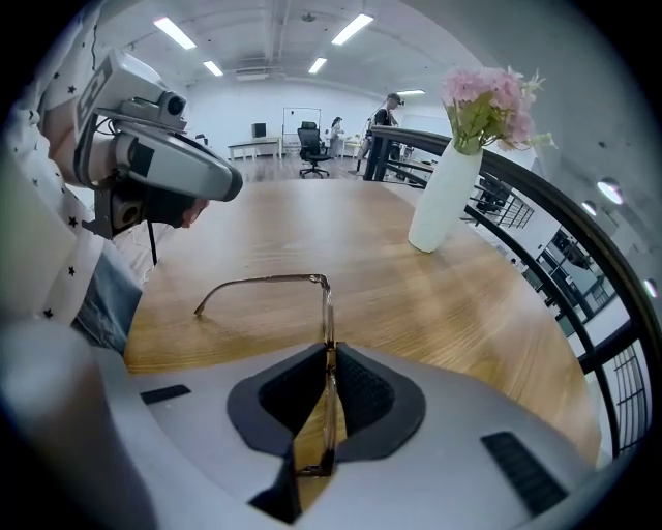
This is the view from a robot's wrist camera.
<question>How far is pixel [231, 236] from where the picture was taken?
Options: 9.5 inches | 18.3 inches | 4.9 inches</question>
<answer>9.5 inches</answer>
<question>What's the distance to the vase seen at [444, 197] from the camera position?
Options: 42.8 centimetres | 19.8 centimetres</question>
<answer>19.8 centimetres</answer>
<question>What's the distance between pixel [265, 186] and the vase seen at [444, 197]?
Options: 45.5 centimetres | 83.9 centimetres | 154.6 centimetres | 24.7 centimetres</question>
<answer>45.5 centimetres</answer>
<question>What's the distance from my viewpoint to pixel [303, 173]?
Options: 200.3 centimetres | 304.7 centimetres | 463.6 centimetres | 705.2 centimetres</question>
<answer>304.7 centimetres</answer>
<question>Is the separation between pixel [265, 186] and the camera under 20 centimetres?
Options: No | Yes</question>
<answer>No</answer>
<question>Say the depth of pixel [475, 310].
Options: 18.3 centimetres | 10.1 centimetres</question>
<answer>18.3 centimetres</answer>
